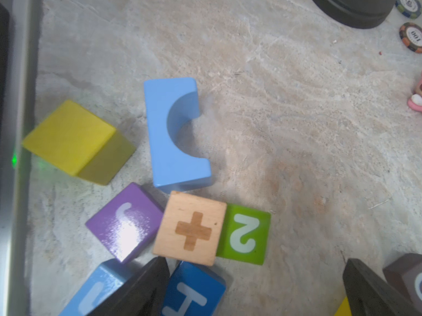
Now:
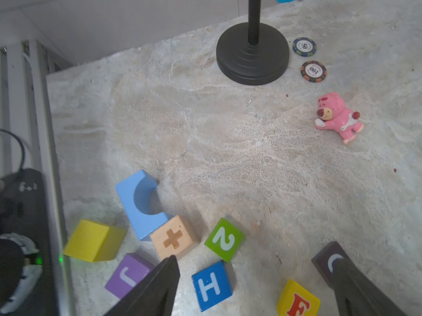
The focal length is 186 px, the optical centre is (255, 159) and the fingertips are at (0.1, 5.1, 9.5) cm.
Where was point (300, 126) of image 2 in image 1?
[391, 97]
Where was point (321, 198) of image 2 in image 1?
[404, 194]
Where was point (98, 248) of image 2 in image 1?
[88, 157]
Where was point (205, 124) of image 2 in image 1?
[273, 46]
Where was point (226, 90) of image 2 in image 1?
[307, 14]
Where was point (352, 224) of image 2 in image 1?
out of view
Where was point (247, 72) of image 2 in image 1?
out of view
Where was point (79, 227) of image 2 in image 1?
[60, 111]
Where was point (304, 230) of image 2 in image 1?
[379, 229]
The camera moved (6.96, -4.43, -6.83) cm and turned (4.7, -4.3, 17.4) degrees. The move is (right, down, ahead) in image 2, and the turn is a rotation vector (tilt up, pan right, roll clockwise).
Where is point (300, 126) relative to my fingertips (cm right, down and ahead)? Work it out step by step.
In image 1: (391, 97)
Lens distortion: small
Corrected for the turn = (391, 97) rotated by (-4.7, 4.3, -17.4) degrees = (385, 70)
Shift in x = 385 − 300 = 85 px
Pixels from centre = 385 − 255 = 130 px
Depth = (focal length × move right − pixels from centre × move ahead) ÷ shift = (186 × 6.96 − 130 × (-6.83)) ÷ 85 = (1294.56 − (-887.9)) ÷ 85 = 2182.46 ÷ 85 = 25.7 cm
Right of the camera ≈ 6.3 cm
Down from the camera ≈ -4.2 cm
From the fingertips = (right, down, depth) − fingertips = (6.3, -4.2, 25.7) − (0.1, 5.1, 9.5) = (6.2, -9.3, 16.2) cm
If I closed now, would that point be between the fingertips? no
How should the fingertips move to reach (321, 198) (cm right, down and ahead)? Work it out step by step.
In image 1: (404, 194)
Lens distortion: small
Corrected for the turn = (404, 194) rotated by (-4.7, 4.3, -17.4) degrees = (436, 160)
Shift in x = 436 − 321 = 115 px
Pixels from centre = 436 − 255 = 181 px
Depth = (focal length × move right − pixels from centre × move ahead) ÷ shift = (186 × 6.96 − 181 × (-6.83)) ÷ 115 = (1294.56 − (-1236.23)) ÷ 115 = 2530.79 ÷ 115 = 22.0 cm
Right of the camera ≈ 7.9 cm
Down from the camera ≈ 4.3 cm
From the fingertips = (right, down, depth) − fingertips = (7.9, 4.3, 22.0) − (0.1, 5.1, 9.5) = (7.8, -0.8, 12.5) cm
If I closed now, would that point be between the fingertips? no
